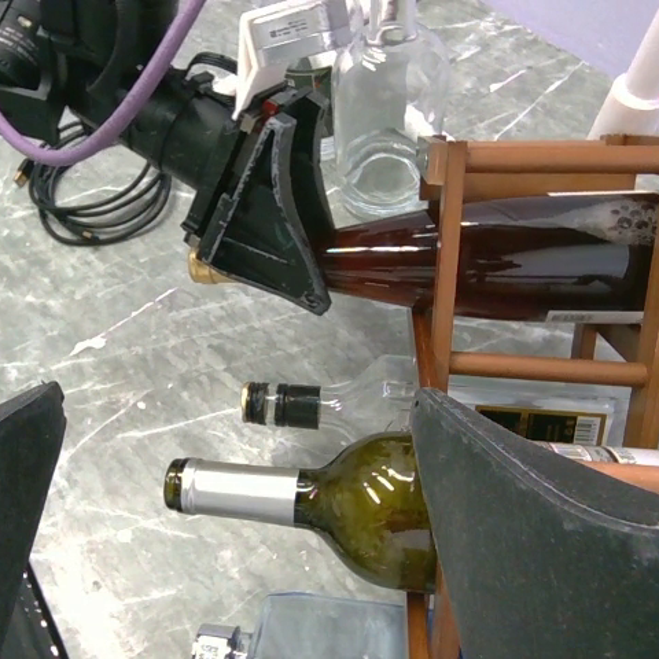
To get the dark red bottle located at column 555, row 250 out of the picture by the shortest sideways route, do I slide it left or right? Right
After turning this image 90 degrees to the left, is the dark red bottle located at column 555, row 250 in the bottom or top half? Top
